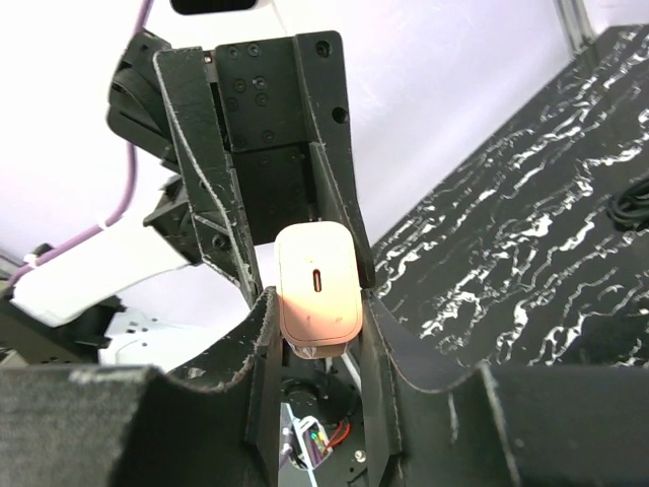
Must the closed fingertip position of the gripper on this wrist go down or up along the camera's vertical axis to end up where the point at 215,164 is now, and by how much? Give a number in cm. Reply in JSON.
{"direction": "up", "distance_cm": 5.6}

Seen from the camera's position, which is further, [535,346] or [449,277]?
[449,277]

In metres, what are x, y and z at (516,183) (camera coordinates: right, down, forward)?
(0.299, -0.103, 0.628)

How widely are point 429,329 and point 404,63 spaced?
0.460 m

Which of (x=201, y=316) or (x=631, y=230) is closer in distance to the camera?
(x=631, y=230)

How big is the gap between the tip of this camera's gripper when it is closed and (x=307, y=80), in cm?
10.4

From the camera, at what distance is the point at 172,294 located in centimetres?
74.1

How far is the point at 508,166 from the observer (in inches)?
26.10

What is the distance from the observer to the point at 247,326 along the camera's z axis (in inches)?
4.12

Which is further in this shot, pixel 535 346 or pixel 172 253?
pixel 535 346

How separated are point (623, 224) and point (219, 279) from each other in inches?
25.10

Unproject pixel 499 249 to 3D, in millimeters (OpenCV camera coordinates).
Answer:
(246, 2, 570)

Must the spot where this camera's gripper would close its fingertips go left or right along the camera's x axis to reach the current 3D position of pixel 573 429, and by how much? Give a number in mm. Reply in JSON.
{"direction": "right", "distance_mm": 21}

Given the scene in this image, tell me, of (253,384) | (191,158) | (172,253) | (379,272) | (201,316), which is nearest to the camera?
(253,384)

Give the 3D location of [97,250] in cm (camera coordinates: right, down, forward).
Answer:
(-20.0, 0.2, 34.2)

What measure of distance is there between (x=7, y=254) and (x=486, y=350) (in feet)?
2.390

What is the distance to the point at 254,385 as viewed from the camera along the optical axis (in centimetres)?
7.2

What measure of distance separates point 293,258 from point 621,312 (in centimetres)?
43.6

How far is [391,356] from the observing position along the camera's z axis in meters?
0.084

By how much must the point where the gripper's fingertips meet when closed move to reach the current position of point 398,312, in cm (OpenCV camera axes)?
(11.0, 8.2, 46.8)

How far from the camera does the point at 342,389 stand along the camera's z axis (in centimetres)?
54.1

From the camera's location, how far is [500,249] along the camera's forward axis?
0.569m

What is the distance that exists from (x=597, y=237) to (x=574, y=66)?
410mm

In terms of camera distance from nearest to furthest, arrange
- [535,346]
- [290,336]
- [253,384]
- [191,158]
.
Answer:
[253,384] → [290,336] → [191,158] → [535,346]

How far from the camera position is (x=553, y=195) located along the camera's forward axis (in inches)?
22.43

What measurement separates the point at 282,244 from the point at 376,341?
2.15 inches

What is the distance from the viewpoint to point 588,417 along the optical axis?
31mm
